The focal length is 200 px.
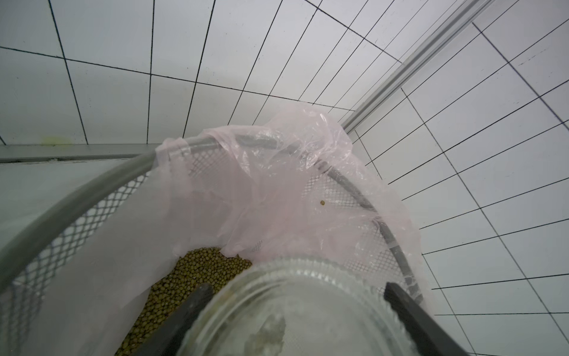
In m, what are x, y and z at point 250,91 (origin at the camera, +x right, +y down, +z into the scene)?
(-0.060, -0.149, 0.374)

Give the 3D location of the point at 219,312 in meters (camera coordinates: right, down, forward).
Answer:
(-0.020, 0.039, 0.063)

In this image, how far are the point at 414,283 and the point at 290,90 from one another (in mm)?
365

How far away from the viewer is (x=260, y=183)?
147 mm

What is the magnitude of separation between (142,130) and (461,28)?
63.8 cm

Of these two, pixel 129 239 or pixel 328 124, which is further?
pixel 328 124

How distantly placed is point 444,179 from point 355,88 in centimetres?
28.8

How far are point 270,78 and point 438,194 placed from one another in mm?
453

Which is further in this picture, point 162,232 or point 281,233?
point 281,233

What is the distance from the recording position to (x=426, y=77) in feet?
1.509

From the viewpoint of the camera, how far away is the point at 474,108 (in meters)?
0.397

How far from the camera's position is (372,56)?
0.411 metres

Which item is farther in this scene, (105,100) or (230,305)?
(105,100)

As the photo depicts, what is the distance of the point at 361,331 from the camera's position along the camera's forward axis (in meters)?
0.060

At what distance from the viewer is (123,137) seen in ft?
1.167

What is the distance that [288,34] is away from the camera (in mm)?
305

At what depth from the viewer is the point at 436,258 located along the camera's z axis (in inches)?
18.82
